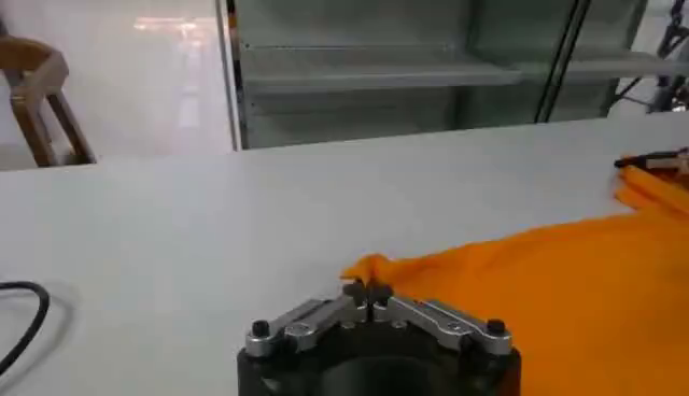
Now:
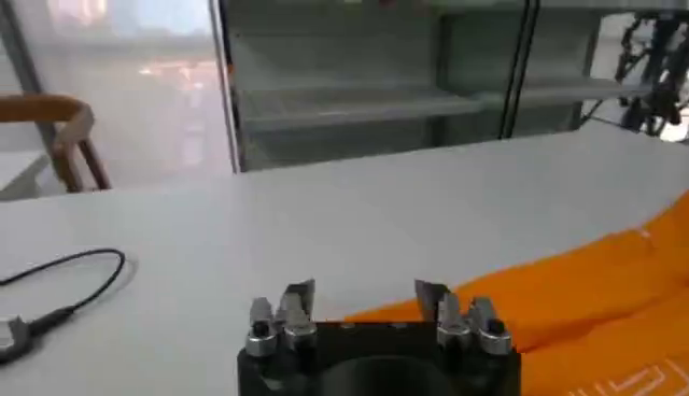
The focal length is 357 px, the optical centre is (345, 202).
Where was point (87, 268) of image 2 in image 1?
out of view
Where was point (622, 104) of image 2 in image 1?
[660, 84]
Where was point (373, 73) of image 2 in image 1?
[393, 33]
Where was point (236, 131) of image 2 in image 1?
[237, 94]
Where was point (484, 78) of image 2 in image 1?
[524, 44]
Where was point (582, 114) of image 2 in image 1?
[616, 92]
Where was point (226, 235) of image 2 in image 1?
[222, 250]
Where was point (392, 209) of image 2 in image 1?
[461, 215]
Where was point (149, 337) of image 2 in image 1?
out of view
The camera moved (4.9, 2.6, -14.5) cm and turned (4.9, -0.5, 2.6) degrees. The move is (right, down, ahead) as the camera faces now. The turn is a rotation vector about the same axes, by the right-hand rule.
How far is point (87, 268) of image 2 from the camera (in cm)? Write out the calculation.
Match in image 1: out of view, so can't triangulate
Estimated depth ≈ 35.4 cm
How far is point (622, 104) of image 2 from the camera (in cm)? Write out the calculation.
Match in image 1: (660, 84)
Lens distortion: small
With the camera's turn undone = (660, 84) rotated by (-4.9, 0.5, -2.6) degrees = (652, 102)
Shift in x = 652 − 622 = 30 px
Pixels from centre = 652 − 345 = 307 px
Depth = (focal length × move right − pixels from centre × move ahead) / shift = (357 × 4.9 − 307 × (-14.5)) / 30 = (1749.3 − (-4451.5)) / 30 = 6200.8 / 30 = 206.7 cm
